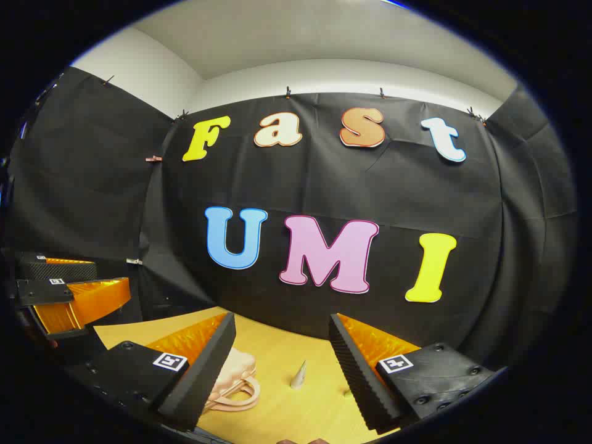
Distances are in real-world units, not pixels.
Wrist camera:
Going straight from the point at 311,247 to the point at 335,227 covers 4.9 in.
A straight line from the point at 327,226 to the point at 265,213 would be 10.2 in long.
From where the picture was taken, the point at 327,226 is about 28.6 in away.
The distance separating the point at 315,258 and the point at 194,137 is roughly 40.0 in.
